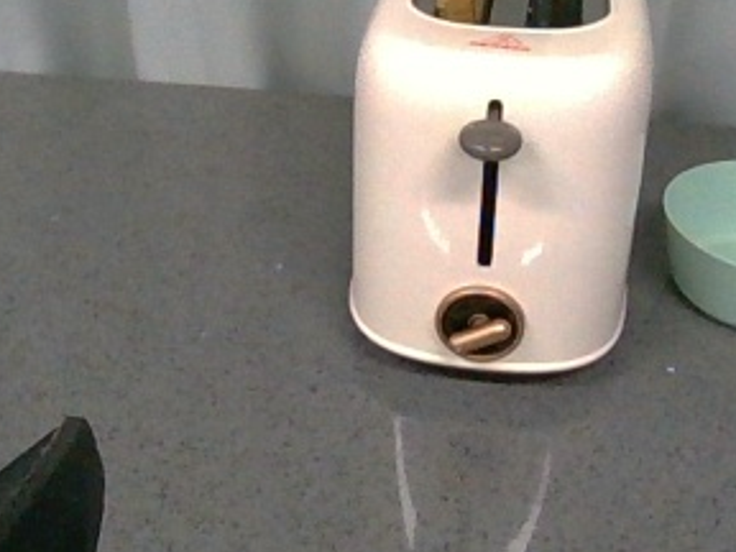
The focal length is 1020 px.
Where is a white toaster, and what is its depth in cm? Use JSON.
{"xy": [502, 129], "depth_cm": 38.9}
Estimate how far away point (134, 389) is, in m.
0.478
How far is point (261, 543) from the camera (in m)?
0.400
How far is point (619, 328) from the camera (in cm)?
48.6
